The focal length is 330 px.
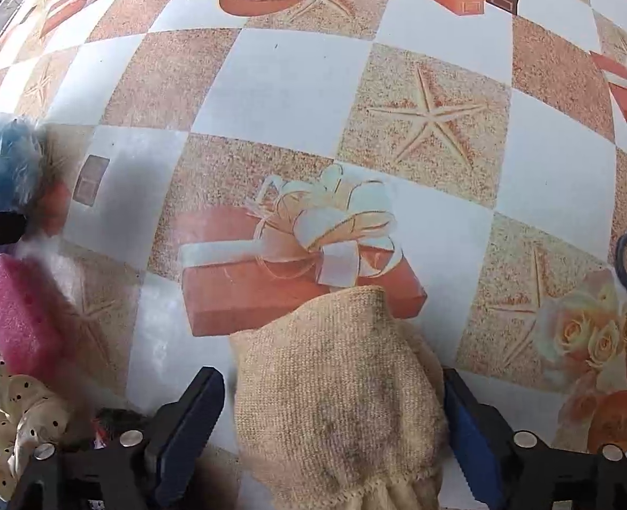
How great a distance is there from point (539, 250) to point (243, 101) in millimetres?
139

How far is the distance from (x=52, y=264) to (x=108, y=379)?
0.070 m

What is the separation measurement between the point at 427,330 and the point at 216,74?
0.145m

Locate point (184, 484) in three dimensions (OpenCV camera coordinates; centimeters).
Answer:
(-3.7, 6.2, 6.9)

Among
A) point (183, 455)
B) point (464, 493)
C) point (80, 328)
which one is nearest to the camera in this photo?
point (183, 455)

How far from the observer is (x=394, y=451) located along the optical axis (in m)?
0.076

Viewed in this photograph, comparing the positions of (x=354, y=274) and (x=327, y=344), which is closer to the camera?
(x=327, y=344)

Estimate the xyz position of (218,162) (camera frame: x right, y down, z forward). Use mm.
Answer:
(-39, -39, 130)

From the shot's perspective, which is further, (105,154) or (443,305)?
(105,154)

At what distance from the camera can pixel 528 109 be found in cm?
11.6

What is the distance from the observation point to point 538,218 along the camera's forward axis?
11.2 centimetres

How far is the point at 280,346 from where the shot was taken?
8.6 centimetres

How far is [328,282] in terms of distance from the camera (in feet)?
0.395

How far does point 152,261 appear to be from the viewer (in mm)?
130

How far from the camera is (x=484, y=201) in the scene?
116 millimetres

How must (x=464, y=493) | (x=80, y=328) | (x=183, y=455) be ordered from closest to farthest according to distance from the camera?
(x=183, y=455), (x=464, y=493), (x=80, y=328)

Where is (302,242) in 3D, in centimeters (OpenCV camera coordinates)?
(-0.4, -0.5, 12.3)

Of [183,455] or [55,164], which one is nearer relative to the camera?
[183,455]

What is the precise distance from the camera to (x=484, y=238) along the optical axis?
0.376 ft

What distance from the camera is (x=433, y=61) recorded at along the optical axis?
0.123 meters

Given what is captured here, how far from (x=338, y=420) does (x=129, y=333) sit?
0.103 m

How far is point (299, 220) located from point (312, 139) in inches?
1.33

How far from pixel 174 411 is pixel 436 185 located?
0.119 metres
